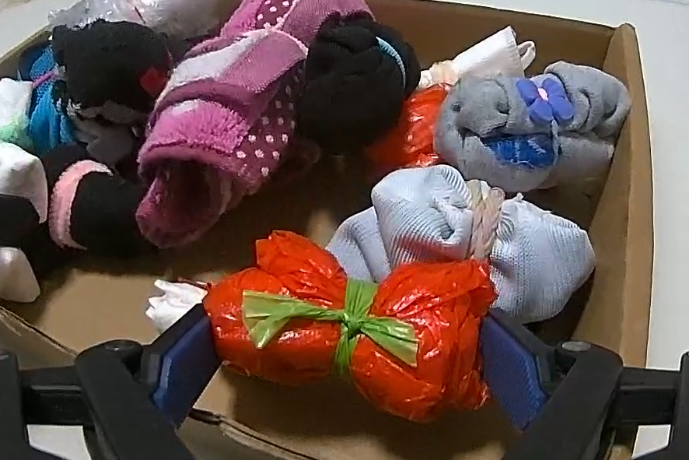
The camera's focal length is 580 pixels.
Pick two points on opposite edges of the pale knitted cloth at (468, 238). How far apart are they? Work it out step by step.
Actual size ~ 7.2 cm
Edges: (361, 211), (592, 271)
Size in the image = sqrt((592 - 361)**2 + (271 - 211)**2) = 239 px
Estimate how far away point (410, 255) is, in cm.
15.8
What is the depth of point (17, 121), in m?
0.244
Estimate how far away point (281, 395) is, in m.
0.176
